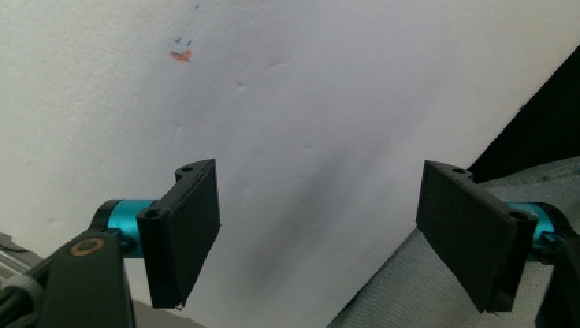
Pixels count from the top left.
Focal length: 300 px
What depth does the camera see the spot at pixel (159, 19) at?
13.9cm
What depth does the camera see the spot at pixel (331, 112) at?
15.0cm
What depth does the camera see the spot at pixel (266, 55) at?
14.3cm
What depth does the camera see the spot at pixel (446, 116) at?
15.3cm
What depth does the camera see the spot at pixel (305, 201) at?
16.2cm
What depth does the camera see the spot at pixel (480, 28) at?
14.1cm
